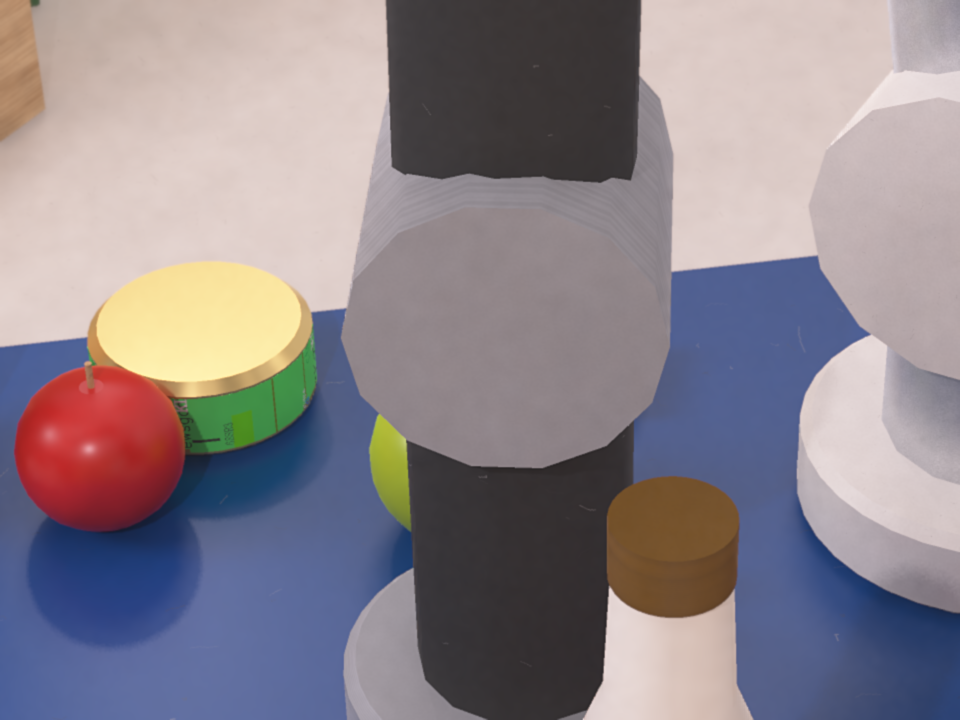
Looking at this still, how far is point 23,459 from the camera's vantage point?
3.099 feet

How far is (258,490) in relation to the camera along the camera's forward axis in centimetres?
98.4

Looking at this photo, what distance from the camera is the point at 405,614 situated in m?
0.876

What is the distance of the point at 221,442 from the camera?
993 millimetres

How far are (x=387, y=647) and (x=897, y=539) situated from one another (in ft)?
0.591

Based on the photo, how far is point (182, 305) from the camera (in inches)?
40.10

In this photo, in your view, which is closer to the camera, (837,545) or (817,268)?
(837,545)

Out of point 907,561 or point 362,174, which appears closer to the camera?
point 907,561

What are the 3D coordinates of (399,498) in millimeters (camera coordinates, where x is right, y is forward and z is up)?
(-28, 929, -48)

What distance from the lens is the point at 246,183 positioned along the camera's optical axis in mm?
2424

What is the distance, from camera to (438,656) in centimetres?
83.6

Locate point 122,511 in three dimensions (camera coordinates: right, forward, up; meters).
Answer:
(-0.126, 0.944, -0.053)

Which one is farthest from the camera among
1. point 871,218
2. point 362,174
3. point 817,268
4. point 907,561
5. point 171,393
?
point 362,174

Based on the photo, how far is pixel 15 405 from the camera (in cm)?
102.9

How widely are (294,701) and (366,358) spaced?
0.200 m

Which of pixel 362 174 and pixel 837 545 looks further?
pixel 362 174

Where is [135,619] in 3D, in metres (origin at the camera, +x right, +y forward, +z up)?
(-0.119, 0.930, -0.090)

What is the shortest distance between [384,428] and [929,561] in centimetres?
19.2

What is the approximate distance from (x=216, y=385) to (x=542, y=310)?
0.284 metres

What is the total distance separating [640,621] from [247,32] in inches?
82.00

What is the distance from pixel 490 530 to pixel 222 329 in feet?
0.811

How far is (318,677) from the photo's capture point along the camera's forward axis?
0.904 m

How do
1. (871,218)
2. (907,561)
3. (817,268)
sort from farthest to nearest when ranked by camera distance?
(817,268) → (907,561) → (871,218)
